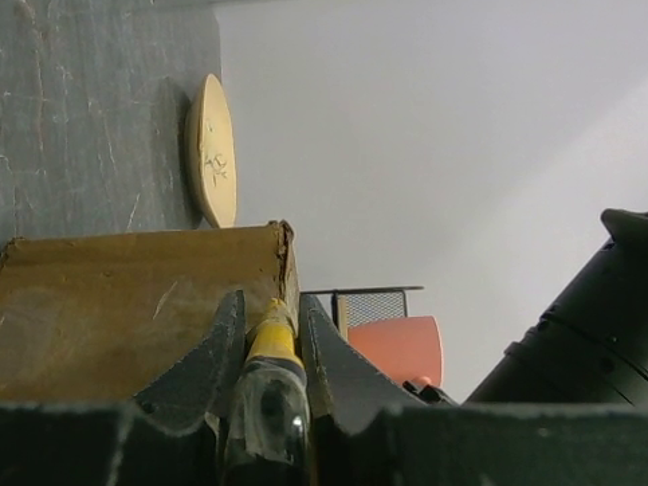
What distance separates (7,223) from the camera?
0.24 metres

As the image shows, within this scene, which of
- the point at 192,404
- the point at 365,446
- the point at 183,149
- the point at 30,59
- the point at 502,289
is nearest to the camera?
the point at 365,446

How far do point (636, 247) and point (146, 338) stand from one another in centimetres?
20.1

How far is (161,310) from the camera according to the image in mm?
210

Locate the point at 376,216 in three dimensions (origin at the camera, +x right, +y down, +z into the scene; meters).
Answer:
(0.079, -0.041, 0.822)

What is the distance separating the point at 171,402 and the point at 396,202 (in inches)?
30.16

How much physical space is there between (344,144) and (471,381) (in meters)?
0.41

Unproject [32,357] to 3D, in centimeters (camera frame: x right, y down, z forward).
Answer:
(-11.8, 4.7, 20.4)

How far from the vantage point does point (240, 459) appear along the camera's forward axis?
0.07 m

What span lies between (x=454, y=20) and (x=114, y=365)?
0.82m

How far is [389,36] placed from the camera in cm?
84.8

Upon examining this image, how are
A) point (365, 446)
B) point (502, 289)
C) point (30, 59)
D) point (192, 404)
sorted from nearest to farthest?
point (365, 446) < point (192, 404) < point (30, 59) < point (502, 289)

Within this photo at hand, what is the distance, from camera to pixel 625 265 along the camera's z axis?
0.22 meters

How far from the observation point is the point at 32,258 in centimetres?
23.3

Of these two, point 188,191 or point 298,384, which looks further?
point 188,191

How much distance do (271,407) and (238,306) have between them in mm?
56

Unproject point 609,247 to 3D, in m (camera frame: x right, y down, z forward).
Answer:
(0.124, 0.002, 0.238)

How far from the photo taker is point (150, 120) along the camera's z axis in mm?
466

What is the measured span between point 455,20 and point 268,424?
89.2 centimetres

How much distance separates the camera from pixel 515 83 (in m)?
0.84

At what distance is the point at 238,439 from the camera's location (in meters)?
0.07

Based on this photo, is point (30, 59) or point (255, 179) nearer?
point (30, 59)

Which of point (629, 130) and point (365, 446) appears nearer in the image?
point (365, 446)
